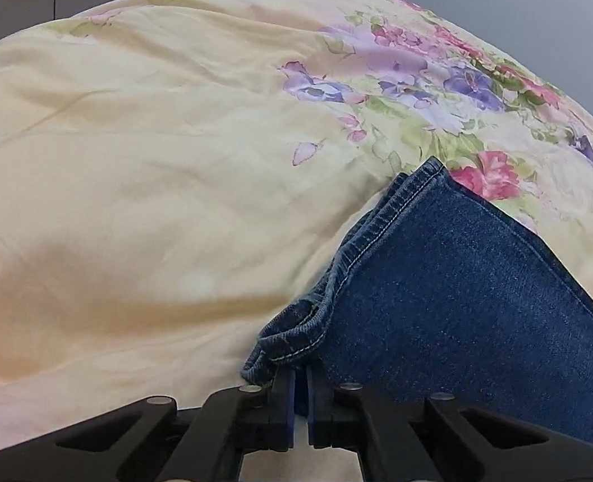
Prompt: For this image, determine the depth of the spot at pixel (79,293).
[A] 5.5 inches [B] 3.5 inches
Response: [A] 5.5 inches

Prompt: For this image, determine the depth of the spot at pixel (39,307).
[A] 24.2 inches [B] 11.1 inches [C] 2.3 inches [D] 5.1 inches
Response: [D] 5.1 inches

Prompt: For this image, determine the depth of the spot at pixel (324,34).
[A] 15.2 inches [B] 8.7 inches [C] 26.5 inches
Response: [A] 15.2 inches

